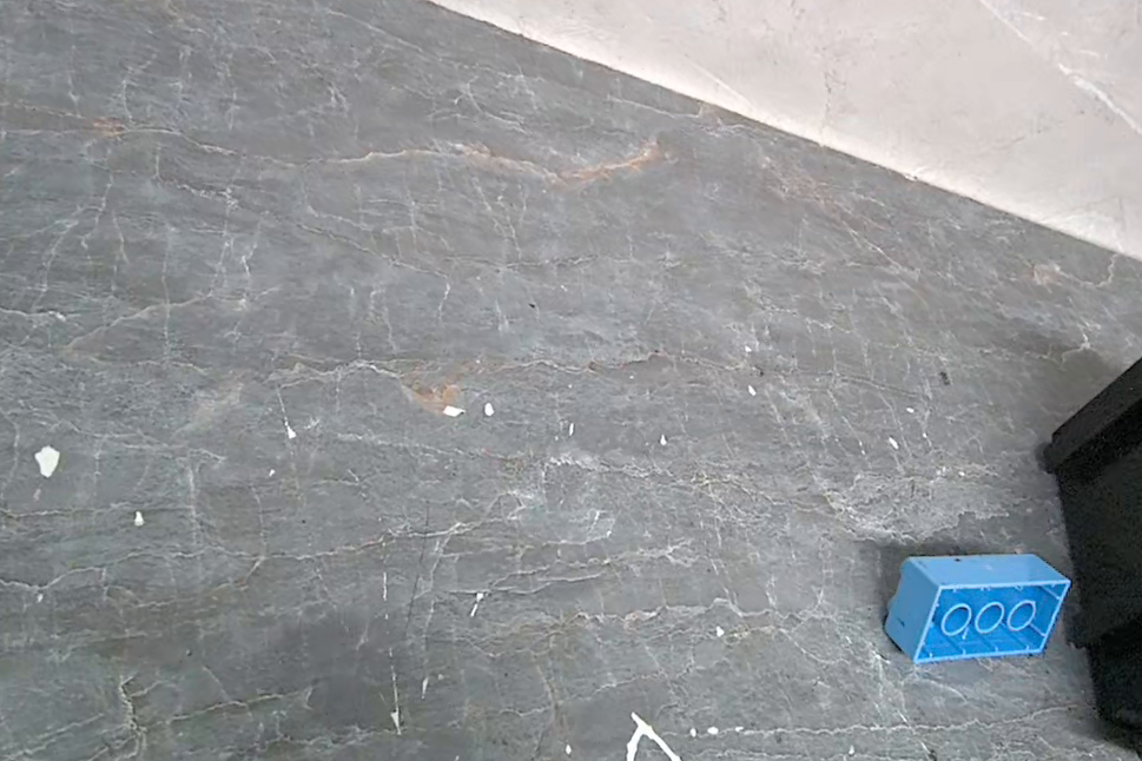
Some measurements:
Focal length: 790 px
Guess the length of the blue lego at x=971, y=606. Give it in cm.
7.0
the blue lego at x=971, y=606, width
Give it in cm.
3.9
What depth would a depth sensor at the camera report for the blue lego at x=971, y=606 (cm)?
29.8
